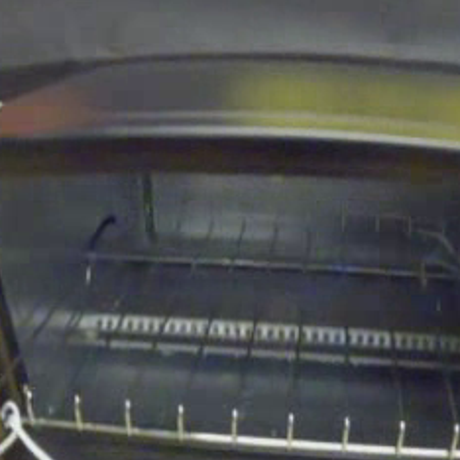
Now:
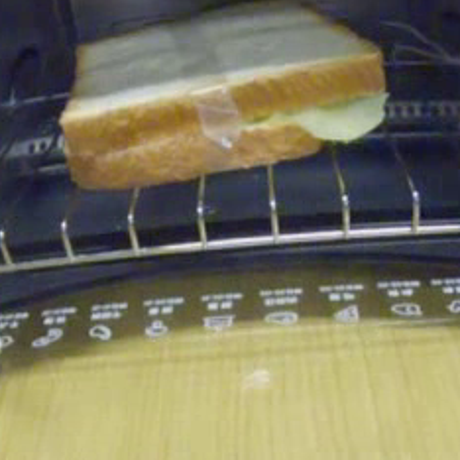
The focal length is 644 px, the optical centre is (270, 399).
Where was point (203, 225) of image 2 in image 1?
[235, 424]
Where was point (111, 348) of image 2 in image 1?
out of view
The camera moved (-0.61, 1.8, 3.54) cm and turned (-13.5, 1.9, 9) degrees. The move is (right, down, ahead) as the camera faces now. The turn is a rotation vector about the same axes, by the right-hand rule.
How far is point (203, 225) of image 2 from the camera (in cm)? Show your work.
Match in image 1: (235, 424)
Lens distortion: too large to triangulate
Estimated depth ≈ 23.1 cm
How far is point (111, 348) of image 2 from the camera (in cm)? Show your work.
Match in image 1: out of view, so can't triangulate
Estimated depth ≈ 24.6 cm
